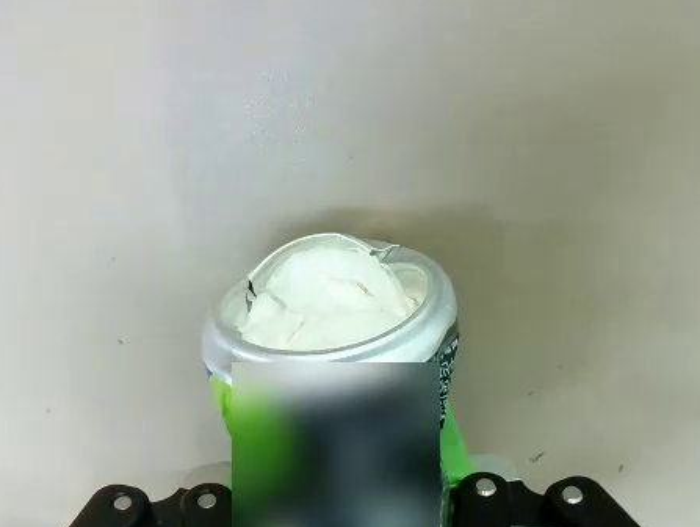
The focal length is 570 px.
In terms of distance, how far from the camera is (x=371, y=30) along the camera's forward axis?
0.394 ft

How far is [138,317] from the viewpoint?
0.162 metres

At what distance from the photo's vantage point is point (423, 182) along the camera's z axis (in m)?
0.136

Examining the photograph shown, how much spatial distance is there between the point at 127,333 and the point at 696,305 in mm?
172

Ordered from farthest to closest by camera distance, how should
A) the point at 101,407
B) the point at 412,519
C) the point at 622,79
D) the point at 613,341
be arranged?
1. the point at 101,407
2. the point at 613,341
3. the point at 622,79
4. the point at 412,519

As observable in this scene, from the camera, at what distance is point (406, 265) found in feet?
0.413

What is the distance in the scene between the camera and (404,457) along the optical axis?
0.096 meters

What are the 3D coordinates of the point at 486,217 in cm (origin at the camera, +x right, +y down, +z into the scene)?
(3.4, -1.2, 13.9)

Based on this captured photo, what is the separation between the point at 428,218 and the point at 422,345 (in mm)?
40

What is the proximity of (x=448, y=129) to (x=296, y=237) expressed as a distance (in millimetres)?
47

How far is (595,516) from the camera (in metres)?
0.091

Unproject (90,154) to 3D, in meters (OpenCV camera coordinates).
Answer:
(-0.069, -0.029, 0.139)

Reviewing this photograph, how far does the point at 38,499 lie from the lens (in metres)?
0.219

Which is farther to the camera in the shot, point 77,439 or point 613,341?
point 77,439

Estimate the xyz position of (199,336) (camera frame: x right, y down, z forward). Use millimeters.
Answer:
(-45, 21, 163)

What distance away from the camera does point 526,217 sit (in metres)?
0.138

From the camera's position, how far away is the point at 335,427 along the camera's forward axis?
10.0 cm

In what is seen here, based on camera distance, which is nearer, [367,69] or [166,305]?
[367,69]

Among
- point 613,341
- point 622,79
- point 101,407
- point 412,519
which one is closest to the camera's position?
point 412,519

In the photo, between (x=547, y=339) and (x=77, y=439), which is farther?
(x=77, y=439)

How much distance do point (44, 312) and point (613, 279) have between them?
173mm

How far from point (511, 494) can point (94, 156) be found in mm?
130

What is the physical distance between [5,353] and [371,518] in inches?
6.12
